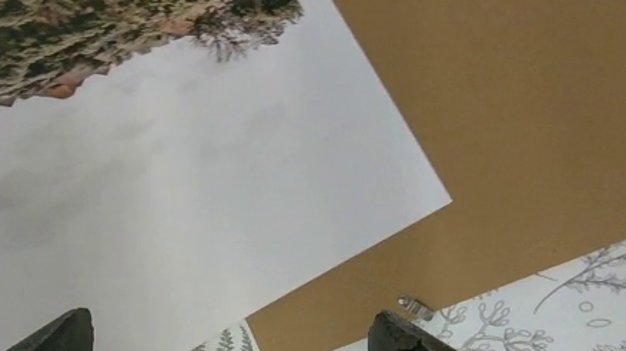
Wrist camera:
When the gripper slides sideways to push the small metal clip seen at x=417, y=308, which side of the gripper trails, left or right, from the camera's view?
Left.
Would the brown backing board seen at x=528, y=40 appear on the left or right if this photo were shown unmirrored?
Right.
